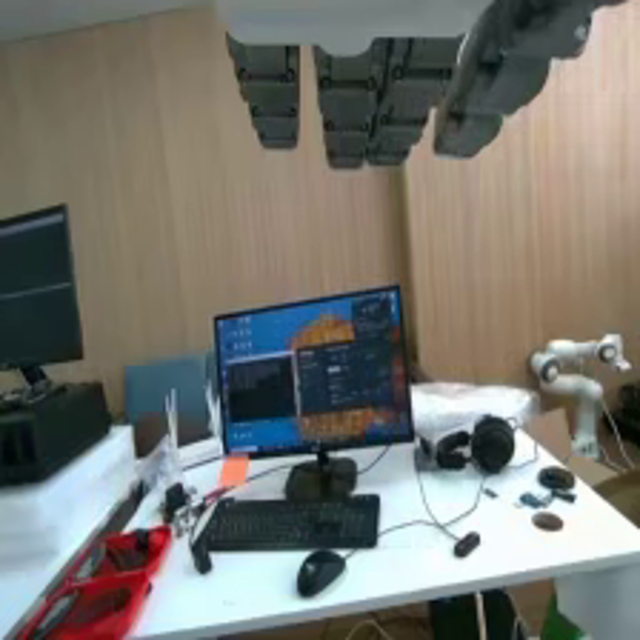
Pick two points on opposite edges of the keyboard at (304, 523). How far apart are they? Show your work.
Real size ≈ 43.0 cm
Endpoints: (206, 528), (377, 521)
Size in pixels = sqrt((377 - 206)^2 + (528 - 521)^2) = 171 px
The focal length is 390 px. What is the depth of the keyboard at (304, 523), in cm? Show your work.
Distance from the camera = focal length * real size / size in pixels = 390 * 43.0 / 171 = 98.1 cm
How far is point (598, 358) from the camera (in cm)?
244.7
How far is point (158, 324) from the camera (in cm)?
278.0
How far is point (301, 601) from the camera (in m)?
0.746
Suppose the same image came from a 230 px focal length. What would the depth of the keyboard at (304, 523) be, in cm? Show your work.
Distance from the camera = focal length * real size / size in pixels = 230 * 43.0 / 171 = 57.8 cm
